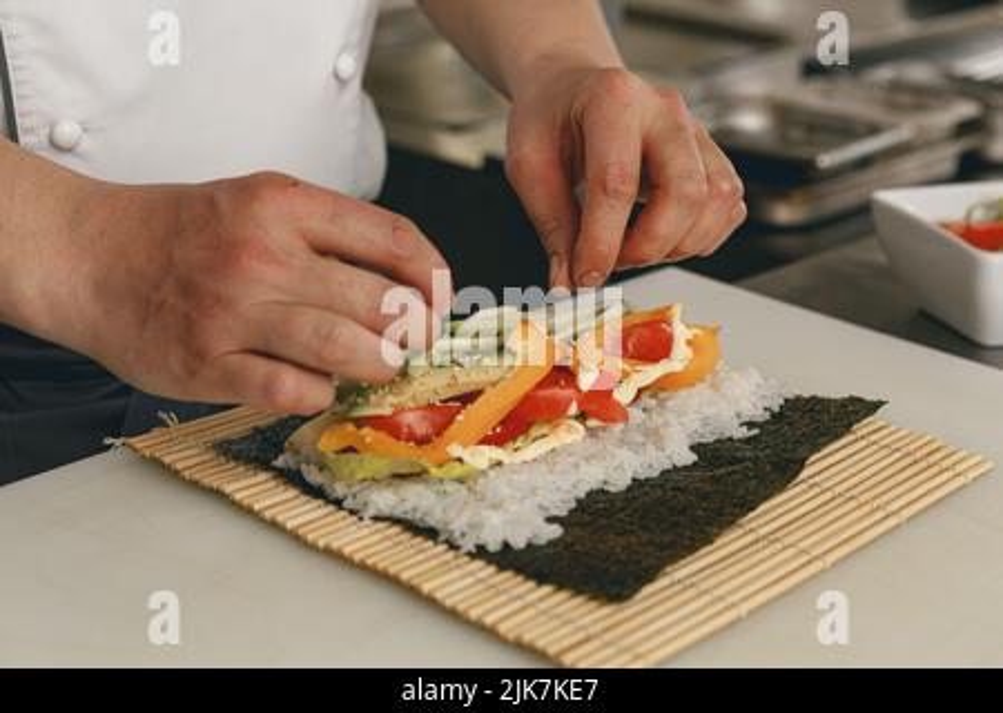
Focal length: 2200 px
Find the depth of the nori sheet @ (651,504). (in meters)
0.933
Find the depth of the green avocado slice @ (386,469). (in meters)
0.949
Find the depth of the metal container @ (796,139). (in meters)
1.512
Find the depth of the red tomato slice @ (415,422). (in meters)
0.956
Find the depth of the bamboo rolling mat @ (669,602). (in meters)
0.867
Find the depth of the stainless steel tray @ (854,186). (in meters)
1.443
